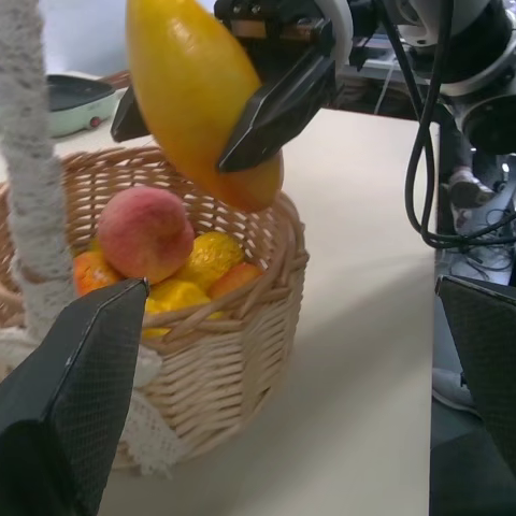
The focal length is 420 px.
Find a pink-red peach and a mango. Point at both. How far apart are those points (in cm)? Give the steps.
Pink-red peach: pixel (145, 231), depth ~ 25.8 cm
Mango: pixel (197, 92), depth ~ 15.4 cm
Difference across the image ~ 6.1 cm
Depth difference = 25.8 - 15.4 = 10.4 cm
Total distance = sqrt(difference across the image**2 + depth difference**2) = sqrt(6.1**2 + 10.4**2) = 12.1 cm
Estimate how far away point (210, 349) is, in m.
0.182
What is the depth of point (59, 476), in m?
0.060
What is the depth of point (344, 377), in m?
0.280
